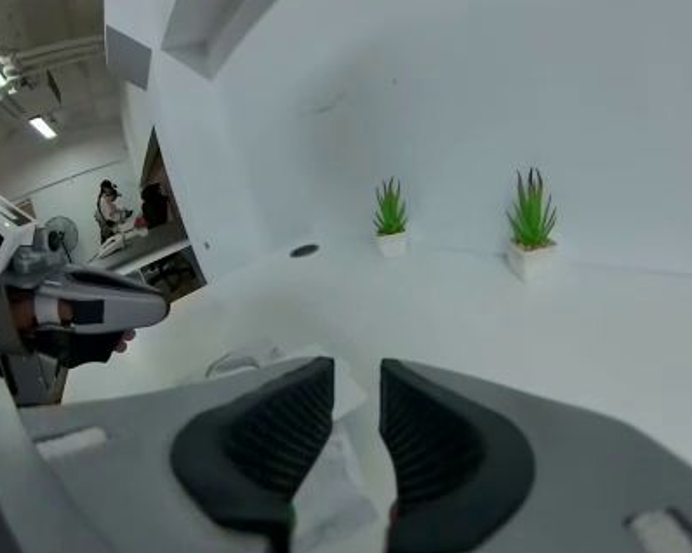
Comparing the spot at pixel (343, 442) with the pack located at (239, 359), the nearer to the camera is the spot at pixel (343, 442).
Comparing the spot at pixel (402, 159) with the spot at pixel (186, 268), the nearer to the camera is the spot at pixel (402, 159).
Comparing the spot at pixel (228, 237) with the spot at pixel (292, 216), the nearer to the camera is the spot at pixel (292, 216).
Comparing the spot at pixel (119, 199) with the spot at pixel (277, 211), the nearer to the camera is the spot at pixel (277, 211).
